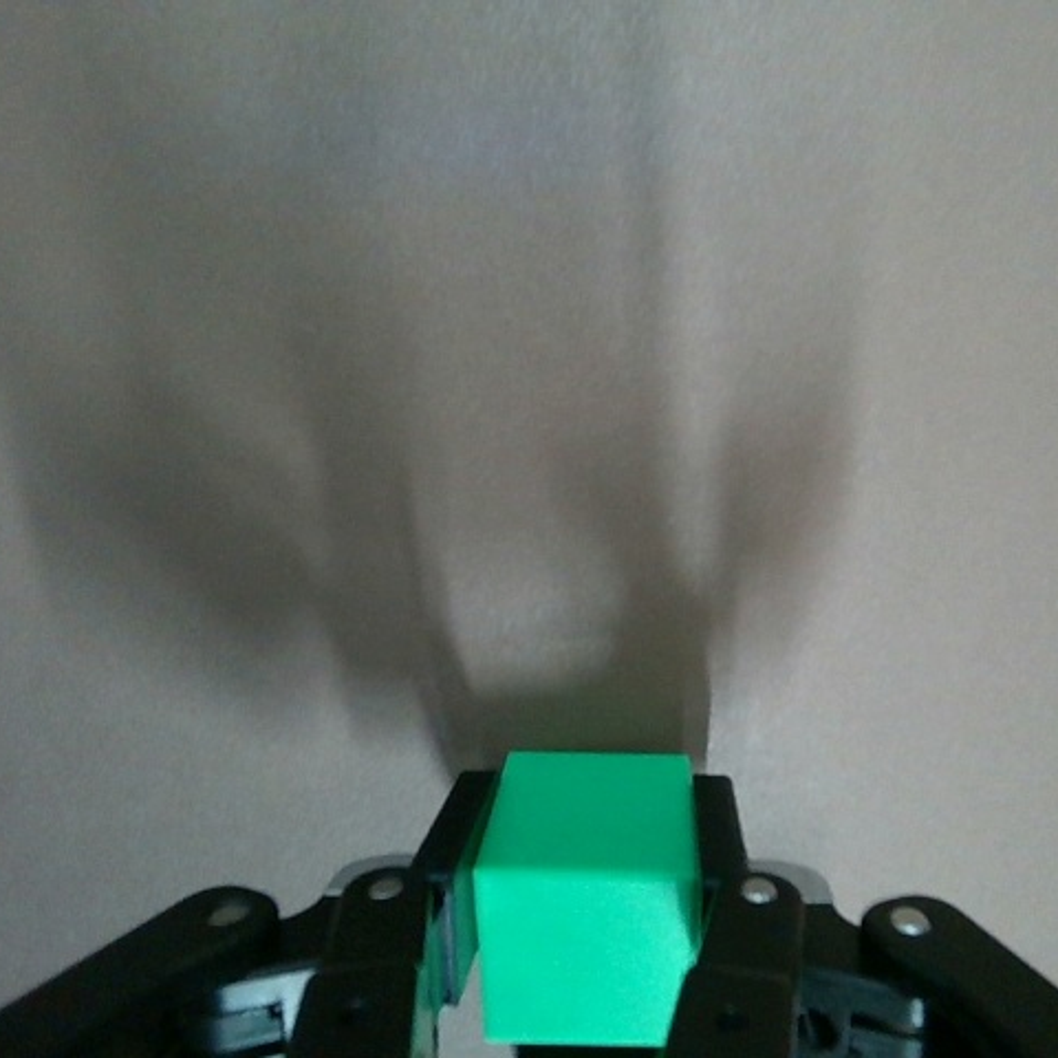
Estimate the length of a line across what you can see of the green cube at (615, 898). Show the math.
True size ≈ 3.3 cm
Edge pixels: (472, 898), (699, 898)
Apparent size = 699 − 472 = 227 px
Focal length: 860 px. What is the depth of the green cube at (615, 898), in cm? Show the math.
Distance from the camera = focal length × true size / apparent size = 860 × 3.3 / 227 = 12.5 cm
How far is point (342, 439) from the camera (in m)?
0.142
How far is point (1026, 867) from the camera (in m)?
0.181
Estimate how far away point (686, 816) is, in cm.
13.5
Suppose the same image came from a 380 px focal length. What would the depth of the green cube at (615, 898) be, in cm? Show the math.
Distance from the camera = focal length × true size / apparent size = 380 × 3.3 / 227 = 5.5 cm
